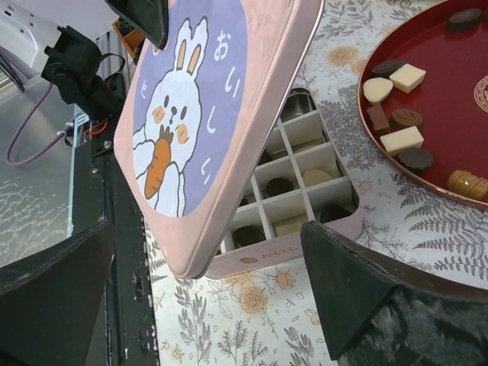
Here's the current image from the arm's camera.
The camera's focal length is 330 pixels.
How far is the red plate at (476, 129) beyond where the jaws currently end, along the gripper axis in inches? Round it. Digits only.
7
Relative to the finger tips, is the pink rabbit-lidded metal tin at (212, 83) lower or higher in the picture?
higher
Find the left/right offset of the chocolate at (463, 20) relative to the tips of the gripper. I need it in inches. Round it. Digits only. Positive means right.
+12
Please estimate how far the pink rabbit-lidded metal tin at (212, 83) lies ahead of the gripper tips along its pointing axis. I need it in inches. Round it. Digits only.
3
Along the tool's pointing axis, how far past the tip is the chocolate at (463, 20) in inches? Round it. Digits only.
13
